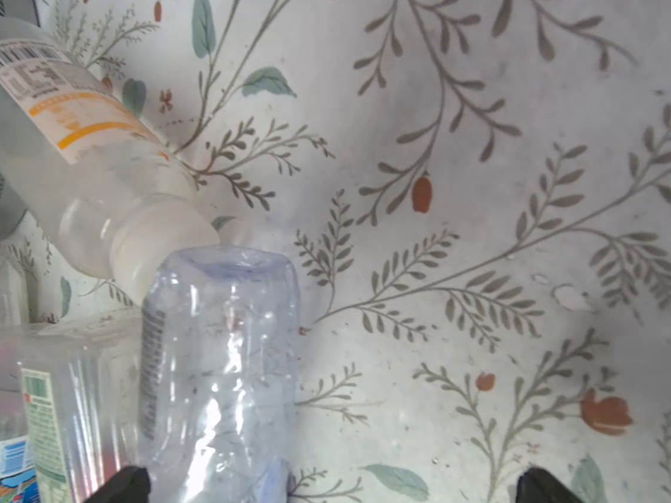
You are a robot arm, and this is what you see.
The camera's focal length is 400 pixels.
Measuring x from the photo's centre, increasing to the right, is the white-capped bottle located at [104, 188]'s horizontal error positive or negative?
Negative

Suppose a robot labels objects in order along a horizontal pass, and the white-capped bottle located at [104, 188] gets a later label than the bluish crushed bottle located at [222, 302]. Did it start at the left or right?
Right

